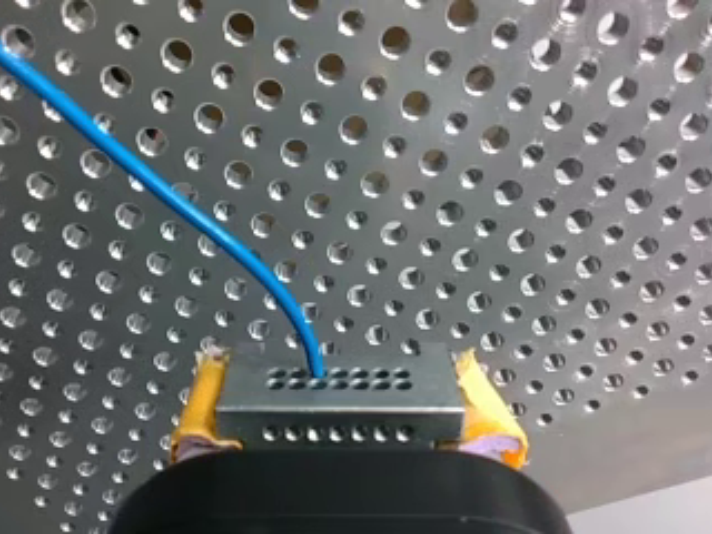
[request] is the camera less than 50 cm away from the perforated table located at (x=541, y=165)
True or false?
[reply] True
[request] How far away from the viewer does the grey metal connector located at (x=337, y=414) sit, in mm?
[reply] 107 mm
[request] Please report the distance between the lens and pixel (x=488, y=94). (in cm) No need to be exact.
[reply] 21 cm
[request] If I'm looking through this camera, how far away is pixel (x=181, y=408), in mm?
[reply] 271 mm
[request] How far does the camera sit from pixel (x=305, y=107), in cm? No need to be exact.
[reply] 21 cm
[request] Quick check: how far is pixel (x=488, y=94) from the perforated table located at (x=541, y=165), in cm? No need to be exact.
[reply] 3 cm
